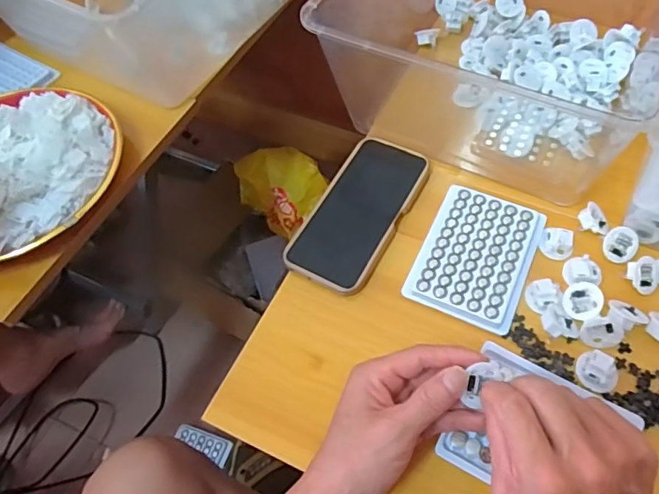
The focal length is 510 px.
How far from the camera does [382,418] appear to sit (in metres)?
0.331

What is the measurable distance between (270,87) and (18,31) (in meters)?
0.500

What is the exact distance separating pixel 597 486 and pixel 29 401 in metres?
0.895

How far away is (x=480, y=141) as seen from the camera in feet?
1.595

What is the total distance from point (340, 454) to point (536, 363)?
0.176 m

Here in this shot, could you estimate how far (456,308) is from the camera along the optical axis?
1.387ft

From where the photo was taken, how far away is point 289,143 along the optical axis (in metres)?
1.147

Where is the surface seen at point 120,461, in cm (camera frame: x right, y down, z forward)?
(-19.6, 20.5, 53.4)

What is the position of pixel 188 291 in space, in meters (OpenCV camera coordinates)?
(-0.247, 0.076, 0.972)

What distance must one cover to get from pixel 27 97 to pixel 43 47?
10.0 cm

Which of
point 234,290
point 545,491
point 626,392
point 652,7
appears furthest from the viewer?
point 234,290

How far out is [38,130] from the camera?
1.678ft

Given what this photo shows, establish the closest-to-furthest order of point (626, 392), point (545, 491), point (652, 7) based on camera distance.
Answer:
point (545, 491) → point (626, 392) → point (652, 7)

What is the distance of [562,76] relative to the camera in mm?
500

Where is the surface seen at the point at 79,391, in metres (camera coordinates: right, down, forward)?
(-0.402, 0.234, 0.915)

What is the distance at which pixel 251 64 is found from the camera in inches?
38.79

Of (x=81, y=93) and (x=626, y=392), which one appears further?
(x=81, y=93)

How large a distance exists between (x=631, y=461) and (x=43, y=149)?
53.3cm

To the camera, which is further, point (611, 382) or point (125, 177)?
point (125, 177)

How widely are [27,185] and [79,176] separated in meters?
0.042

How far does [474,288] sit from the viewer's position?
426 mm

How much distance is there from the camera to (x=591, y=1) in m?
0.548

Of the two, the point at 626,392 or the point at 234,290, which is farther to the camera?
the point at 234,290
